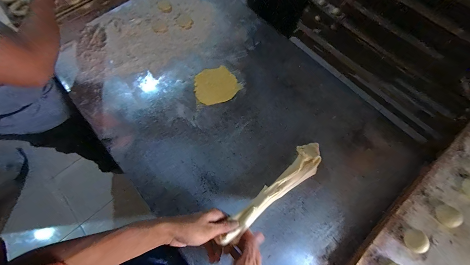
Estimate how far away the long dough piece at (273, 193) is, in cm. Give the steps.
Endpoints: (318, 144), (223, 245)
Physical size ~ 31.0 cm
Size in the image = sqrt((318 - 223)**2 + (245 - 144)**2) = 139 px
Focal length ~ 200 px
Distance = focal length * physical size / size in the image = 200 * 31.0 / 139 = 44.6 cm
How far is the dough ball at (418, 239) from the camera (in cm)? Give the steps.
Endpoints: (403, 241), (429, 241)
Physical size ~ 5.2 cm
Size in the image = 429 - 403 = 26 px
Distance = focal length * physical size / size in the image = 200 * 5.2 / 26 = 40.0 cm
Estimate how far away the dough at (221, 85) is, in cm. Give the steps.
Endpoints: (194, 86), (243, 86)
Physical size ~ 14.2 cm
Size in the image = 243 - 194 = 49 px
Distance = focal length * physical size / size in the image = 200 * 14.2 / 49 = 58.0 cm
